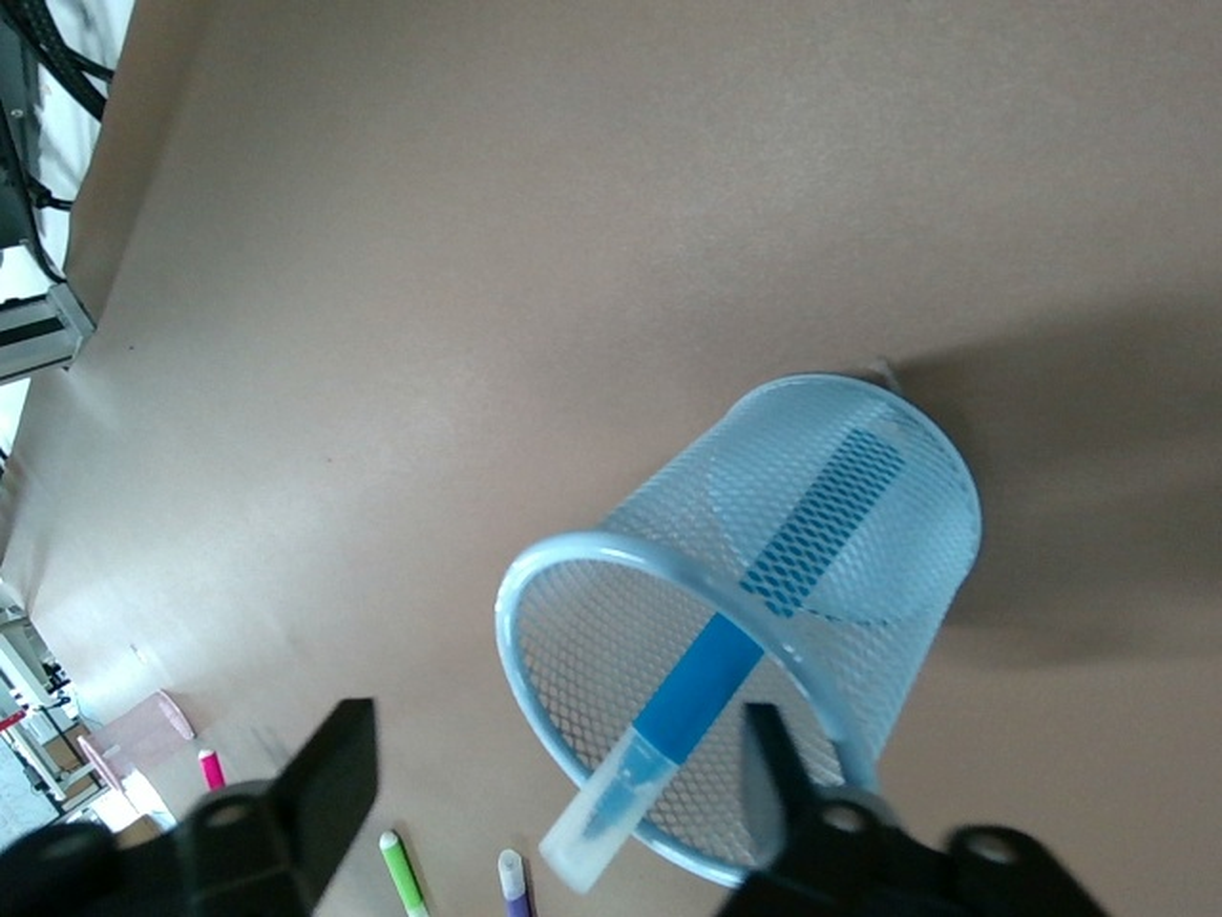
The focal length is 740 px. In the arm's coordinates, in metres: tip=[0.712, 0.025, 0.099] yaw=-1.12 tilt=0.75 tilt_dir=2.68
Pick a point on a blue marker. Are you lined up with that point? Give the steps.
Blue marker: pixel (718, 671)
Where the gripper would land, going straight down: (770, 513)
Error right in the image ≈ 0.023 m (measured parallel to the ground, though from here the point appears left of the landing spot)
Error up in the image ≈ 0.010 m (measured parallel to the ground, though from here the point appears below the landing spot)
Image right, in the arm's axes = (cos(yaw), sin(yaw)) = (cos(-1.12), sin(-1.12)) = (0.436, -0.900)
Image up, in the arm's axes = (-sin(yaw), cos(yaw)) = (0.900, 0.436)
Move = error right · image right + error up · image up = 0.023 · (0.436, -0.900) + 0.010 · (0.900, 0.436) = (0.019, -0.016) m
Goal = tip + move = (0.712, 0.025) + (0.019, -0.016) = (0.731, 0.009) m
Distance to move = √(0.019² + (-0.016)²) = 0.025 m
Lined up (within 0.02 m)? 0.025 ≥ 0.02, so no
